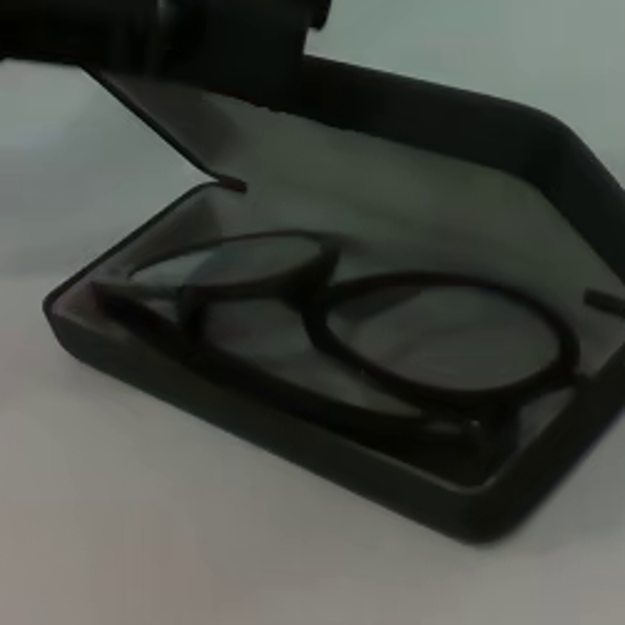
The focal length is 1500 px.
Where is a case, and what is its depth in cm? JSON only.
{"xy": [429, 175], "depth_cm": 35.3}
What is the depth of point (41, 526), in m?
0.373
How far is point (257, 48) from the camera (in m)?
0.320
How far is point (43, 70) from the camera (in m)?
0.598
